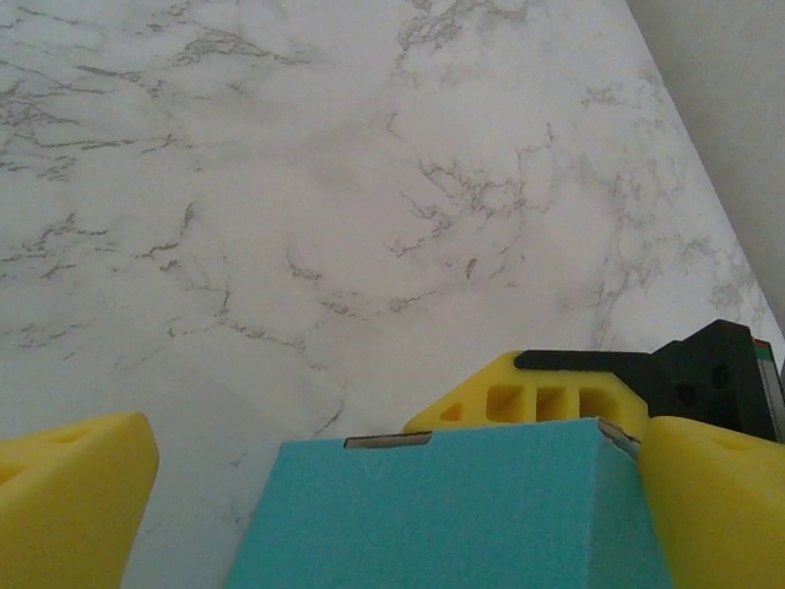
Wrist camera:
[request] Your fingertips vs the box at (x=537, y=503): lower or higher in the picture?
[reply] Higher
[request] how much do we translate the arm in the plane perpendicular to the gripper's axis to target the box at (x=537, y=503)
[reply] Right 1.2 inches and down 0.6 inches
